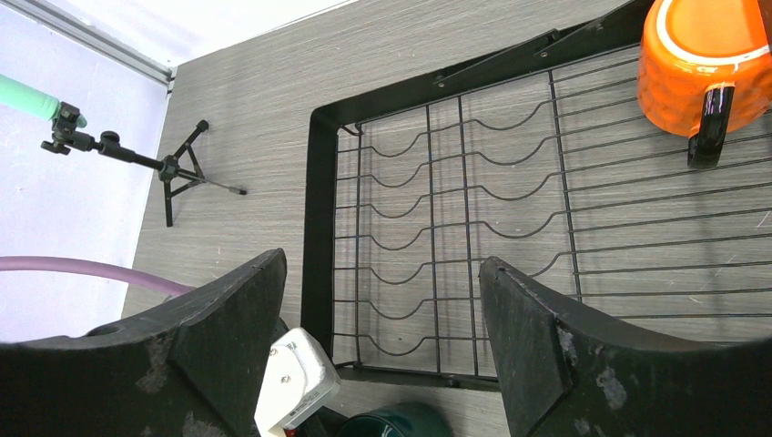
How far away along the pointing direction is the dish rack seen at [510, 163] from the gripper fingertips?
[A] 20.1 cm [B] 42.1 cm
[A] 20.1 cm
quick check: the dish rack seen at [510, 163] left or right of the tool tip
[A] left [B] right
[B] right
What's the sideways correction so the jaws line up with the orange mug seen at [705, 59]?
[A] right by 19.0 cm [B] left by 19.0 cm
[A] right by 19.0 cm
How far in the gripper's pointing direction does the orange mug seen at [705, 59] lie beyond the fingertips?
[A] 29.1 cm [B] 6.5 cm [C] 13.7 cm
[C] 13.7 cm
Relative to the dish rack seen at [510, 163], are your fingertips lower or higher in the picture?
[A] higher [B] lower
[B] lower
